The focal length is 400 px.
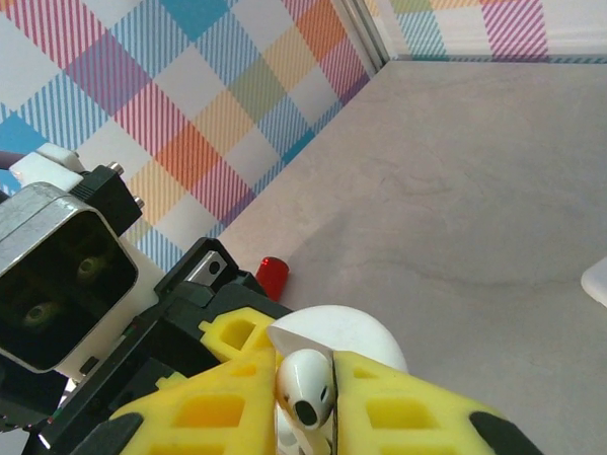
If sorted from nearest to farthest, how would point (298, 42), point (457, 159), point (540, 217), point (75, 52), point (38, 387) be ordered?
point (38, 387) < point (540, 217) < point (457, 159) < point (75, 52) < point (298, 42)

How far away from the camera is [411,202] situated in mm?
513

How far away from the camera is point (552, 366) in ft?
1.051

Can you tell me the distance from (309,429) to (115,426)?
39 mm

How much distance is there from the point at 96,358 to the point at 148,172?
0.563m

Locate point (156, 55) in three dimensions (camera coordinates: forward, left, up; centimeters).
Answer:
(61.0, 22.9, 26.8)

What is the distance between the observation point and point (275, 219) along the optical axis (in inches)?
25.57

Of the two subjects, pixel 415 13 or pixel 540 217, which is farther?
pixel 415 13

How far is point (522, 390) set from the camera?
32.1 centimetres

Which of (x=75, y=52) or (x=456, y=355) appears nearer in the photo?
(x=456, y=355)

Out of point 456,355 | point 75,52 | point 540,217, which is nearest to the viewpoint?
point 456,355

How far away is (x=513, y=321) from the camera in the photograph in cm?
35.7

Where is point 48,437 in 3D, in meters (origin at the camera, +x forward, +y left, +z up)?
(0.127, 0.082, -0.068)

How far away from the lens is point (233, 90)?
69.5cm

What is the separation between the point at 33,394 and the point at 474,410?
18.2 cm

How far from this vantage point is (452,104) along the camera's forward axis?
0.592 metres

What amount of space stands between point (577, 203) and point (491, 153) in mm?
125

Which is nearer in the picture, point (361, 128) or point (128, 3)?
point (128, 3)

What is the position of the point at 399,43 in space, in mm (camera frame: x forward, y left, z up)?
(754, -184, 352)

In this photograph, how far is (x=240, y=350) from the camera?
0.141 m

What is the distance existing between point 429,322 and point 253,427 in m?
0.370

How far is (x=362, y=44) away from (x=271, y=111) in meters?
0.239

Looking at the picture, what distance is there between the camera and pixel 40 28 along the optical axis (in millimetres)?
524
